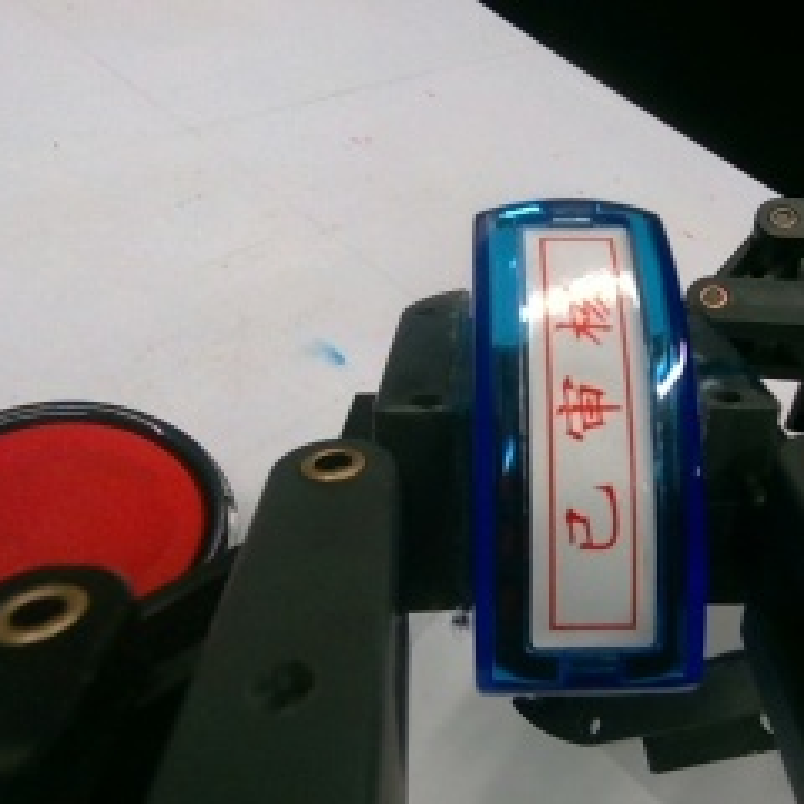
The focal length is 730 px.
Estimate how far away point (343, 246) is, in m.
0.266
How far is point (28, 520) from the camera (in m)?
0.150
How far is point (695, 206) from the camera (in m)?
0.396
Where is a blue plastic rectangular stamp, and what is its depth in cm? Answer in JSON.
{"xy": [591, 554], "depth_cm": 7.9}
